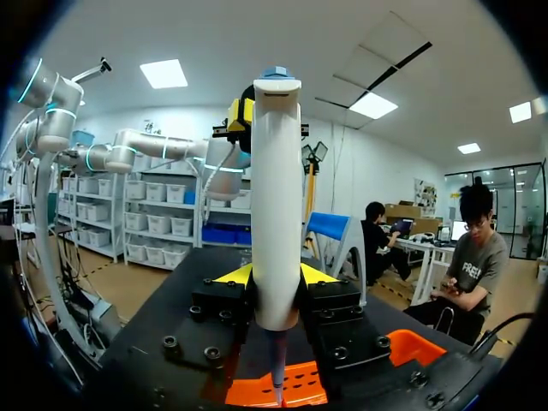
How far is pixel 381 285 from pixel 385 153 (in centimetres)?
265.4

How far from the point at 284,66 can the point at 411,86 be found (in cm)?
164.6

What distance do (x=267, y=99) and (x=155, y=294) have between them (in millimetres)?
568

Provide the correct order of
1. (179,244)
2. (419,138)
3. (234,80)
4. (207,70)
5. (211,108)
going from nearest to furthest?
(207,70) → (234,80) → (179,244) → (211,108) → (419,138)

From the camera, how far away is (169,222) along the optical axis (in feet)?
7.029

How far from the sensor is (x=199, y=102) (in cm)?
247.4

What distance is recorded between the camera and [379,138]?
127.99 inches

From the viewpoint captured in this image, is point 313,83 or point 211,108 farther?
point 211,108

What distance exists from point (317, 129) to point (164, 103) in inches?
108.03

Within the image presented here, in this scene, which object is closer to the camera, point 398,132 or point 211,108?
point 211,108

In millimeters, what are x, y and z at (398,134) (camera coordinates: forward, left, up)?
(2953, -2499, 1348)

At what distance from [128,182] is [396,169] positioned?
488.0 cm

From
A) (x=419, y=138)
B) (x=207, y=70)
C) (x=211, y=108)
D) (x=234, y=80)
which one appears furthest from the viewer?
(x=419, y=138)

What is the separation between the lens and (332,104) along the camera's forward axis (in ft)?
7.942

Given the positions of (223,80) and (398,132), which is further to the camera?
(398,132)

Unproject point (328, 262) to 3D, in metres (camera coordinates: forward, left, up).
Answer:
(2.899, -0.872, -1.072)

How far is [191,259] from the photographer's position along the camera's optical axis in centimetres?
76.3

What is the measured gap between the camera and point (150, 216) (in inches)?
75.72

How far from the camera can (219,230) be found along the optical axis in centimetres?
204.5

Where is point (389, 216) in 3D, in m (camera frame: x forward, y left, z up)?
(2.963, -2.119, -0.306)

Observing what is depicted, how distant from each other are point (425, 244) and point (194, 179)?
9.843 feet

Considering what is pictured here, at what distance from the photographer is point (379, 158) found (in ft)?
10.588

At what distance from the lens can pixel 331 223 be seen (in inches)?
20.27
